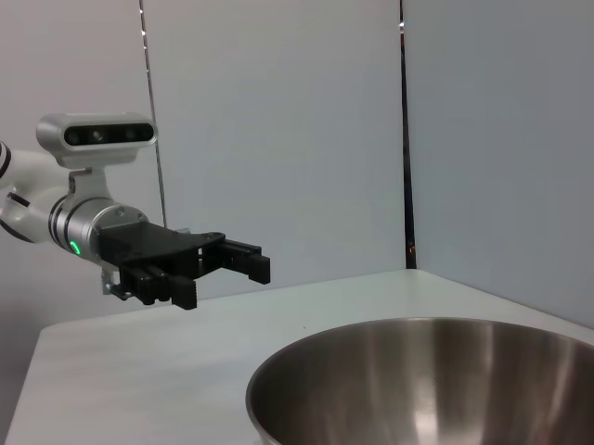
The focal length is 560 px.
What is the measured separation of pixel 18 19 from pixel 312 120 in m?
0.430

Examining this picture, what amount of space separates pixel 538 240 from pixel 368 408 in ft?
1.352

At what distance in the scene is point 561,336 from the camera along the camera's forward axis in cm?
37.2

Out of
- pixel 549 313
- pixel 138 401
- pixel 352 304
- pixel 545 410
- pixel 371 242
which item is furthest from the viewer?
pixel 371 242

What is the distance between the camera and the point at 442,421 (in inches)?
15.73

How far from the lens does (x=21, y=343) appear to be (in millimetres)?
800

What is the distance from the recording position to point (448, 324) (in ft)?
1.377

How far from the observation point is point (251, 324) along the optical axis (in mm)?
745

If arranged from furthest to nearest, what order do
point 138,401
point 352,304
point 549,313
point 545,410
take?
point 352,304, point 549,313, point 138,401, point 545,410

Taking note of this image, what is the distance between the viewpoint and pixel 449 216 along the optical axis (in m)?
0.881

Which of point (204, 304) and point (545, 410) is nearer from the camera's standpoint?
point (545, 410)

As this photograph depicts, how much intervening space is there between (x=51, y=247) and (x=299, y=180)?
14.91 inches

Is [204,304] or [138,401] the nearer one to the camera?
[138,401]

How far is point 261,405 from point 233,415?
17.5 cm

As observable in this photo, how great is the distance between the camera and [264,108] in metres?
0.868

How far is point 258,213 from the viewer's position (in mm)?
890

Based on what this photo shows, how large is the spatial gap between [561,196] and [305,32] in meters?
0.448

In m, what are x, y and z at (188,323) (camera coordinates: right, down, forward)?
(-0.156, 0.136, 0.770)

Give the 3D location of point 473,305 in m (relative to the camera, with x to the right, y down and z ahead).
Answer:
(0.233, 0.112, 0.772)

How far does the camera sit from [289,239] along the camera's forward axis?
0.914m

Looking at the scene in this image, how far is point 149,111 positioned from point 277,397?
56.5cm

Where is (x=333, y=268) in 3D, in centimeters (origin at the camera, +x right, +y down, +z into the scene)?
(5.1, 7.6, 94.9)

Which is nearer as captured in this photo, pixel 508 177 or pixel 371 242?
pixel 508 177
